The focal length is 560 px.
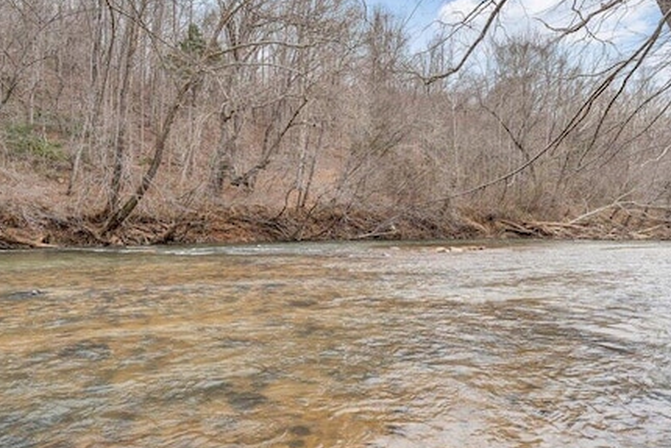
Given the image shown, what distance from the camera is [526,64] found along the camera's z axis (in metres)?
6.38

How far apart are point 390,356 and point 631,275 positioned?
21.8ft

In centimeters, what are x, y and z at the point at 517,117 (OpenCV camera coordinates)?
(707, -413, 2194)

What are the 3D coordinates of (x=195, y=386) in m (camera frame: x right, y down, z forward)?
(-0.80, 0.92, 3.19)

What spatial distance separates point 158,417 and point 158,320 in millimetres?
2286

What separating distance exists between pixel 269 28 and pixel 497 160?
1252 cm

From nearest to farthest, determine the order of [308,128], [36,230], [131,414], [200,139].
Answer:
[131,414] < [36,230] < [200,139] < [308,128]

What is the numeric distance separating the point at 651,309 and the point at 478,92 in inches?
617

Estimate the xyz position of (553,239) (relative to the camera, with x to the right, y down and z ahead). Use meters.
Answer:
(7.62, 0.55, 19.74)

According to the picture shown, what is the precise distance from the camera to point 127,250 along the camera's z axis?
12151 mm

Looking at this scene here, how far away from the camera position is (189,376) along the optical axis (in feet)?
11.0

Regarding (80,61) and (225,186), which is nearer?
(225,186)

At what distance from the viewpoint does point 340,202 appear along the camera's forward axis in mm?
18396

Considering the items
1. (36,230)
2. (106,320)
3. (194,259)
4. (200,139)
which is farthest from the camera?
(200,139)

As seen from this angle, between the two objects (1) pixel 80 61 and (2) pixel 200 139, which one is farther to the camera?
(1) pixel 80 61

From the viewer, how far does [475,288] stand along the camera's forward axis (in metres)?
7.38

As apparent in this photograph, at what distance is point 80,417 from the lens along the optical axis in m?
2.71

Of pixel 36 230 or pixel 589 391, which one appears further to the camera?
pixel 36 230

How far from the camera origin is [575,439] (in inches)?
101

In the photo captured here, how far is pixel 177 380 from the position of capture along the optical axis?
3.29 metres

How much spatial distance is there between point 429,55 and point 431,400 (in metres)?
2.17

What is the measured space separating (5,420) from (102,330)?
6.13 feet

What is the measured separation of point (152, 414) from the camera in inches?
109
